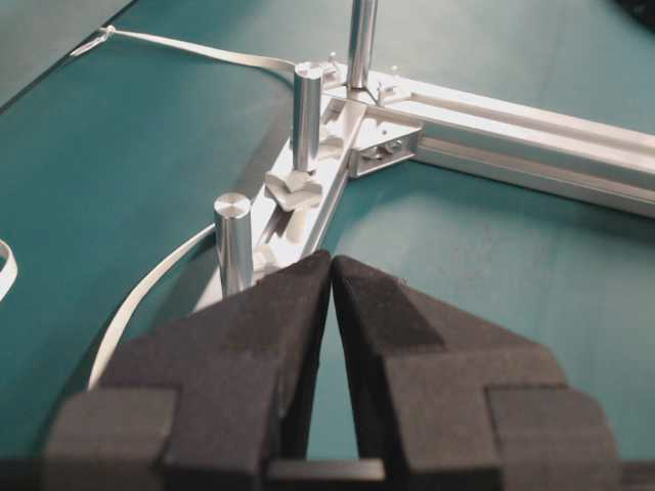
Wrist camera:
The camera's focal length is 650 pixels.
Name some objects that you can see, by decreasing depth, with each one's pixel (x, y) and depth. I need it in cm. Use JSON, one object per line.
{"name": "white strap", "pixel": [271, 63], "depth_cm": 40.8}
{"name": "aluminum profile frame", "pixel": [389, 121], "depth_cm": 33.6}
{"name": "silver metal cylinder", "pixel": [366, 55], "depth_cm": 33.1}
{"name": "white strap", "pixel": [114, 331], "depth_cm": 26.8}
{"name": "silver metal cylinder", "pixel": [308, 80], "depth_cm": 26.2}
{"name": "silver metal cylinder", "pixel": [231, 212], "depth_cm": 21.2}

